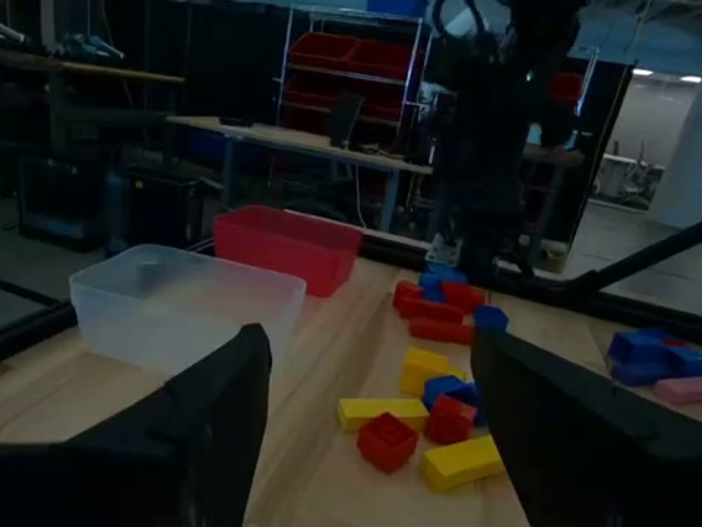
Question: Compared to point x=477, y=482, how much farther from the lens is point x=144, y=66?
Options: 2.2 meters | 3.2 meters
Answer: 3.2 meters

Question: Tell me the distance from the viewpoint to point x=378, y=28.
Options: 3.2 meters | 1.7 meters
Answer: 3.2 meters

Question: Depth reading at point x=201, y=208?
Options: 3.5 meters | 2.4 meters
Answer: 2.4 meters

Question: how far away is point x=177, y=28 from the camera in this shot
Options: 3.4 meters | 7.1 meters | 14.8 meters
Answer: 3.4 meters

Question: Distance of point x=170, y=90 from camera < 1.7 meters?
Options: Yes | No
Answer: No

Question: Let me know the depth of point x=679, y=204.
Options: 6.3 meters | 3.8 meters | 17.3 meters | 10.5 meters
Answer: 3.8 meters

